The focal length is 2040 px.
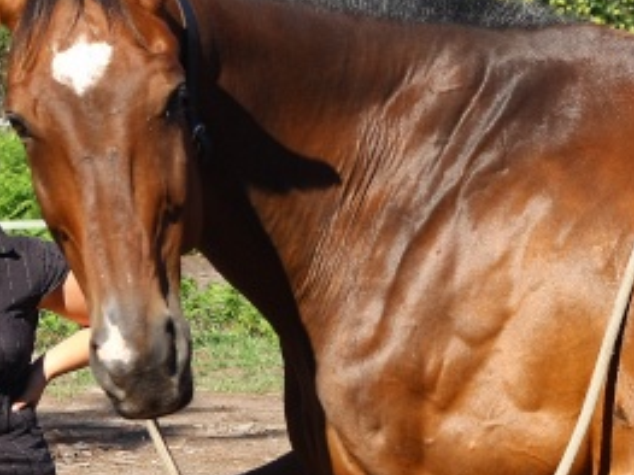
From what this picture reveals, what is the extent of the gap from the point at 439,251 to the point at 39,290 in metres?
1.27

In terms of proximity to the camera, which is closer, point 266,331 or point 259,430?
point 259,430

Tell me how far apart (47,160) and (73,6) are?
27cm

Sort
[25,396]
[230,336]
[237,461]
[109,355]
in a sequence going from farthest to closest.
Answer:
1. [230,336]
2. [237,461]
3. [25,396]
4. [109,355]

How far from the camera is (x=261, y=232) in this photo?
13.5ft

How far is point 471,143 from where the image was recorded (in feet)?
13.5

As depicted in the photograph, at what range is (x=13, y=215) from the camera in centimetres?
1846

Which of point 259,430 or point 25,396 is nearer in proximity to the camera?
point 25,396

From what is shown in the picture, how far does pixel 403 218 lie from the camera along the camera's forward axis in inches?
160

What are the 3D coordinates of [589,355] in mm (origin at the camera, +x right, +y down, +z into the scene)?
(505, 218, 3771)

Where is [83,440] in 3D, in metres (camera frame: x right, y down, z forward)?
(-1.30, 1.13, 11.37)

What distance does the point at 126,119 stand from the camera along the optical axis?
345 cm

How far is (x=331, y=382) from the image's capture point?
4.00 metres

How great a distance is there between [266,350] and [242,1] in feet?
35.3

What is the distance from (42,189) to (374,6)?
105 cm

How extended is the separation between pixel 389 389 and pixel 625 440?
0.46 meters

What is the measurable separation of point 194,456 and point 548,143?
22.4 feet

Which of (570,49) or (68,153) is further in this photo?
(570,49)

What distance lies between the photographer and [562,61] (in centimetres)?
421

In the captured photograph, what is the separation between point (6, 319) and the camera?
4.81 meters

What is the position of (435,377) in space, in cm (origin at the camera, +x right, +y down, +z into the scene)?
(22, 26, 386)

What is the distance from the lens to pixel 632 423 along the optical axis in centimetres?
376

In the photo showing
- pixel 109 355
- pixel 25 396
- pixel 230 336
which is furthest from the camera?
pixel 230 336
